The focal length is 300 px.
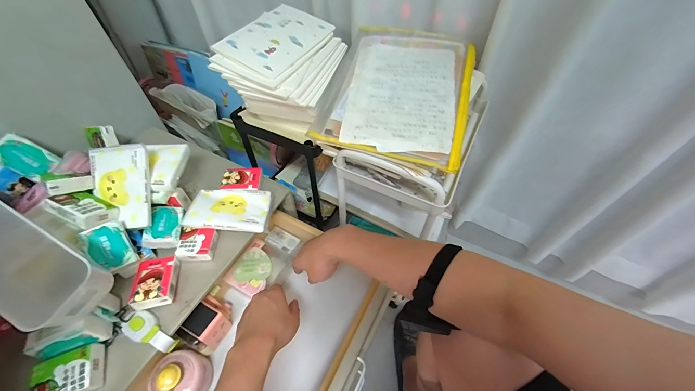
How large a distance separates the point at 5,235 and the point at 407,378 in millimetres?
836

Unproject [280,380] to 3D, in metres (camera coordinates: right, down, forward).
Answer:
(-0.117, 0.322, 0.516)

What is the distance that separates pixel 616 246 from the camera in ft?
2.705

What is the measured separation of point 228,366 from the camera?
0.349m

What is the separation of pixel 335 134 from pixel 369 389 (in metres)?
0.684

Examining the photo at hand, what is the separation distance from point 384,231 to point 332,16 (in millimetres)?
571

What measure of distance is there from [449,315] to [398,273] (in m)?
0.081

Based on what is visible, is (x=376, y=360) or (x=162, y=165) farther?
(x=376, y=360)

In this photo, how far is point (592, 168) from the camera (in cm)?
75.4

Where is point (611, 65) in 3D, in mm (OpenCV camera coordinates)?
(512, -252, 575)

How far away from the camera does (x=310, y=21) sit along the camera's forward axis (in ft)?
1.954

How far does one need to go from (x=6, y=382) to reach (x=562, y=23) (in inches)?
42.07

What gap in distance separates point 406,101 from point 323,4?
15.56 inches

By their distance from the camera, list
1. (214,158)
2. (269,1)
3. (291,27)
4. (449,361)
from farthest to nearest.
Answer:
(269,1) → (214,158) → (291,27) → (449,361)

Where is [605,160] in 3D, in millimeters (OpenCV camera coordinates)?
(633, -85, 727)

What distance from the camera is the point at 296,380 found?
52.8 centimetres

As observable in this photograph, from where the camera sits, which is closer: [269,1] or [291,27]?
[291,27]

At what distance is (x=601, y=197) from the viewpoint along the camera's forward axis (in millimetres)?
773

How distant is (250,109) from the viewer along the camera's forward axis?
56.9cm

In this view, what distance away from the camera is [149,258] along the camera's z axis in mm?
483

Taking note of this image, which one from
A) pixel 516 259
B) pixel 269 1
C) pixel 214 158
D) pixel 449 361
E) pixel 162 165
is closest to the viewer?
pixel 449 361

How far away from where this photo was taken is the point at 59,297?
392 mm

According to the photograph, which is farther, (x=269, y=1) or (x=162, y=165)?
(x=269, y=1)
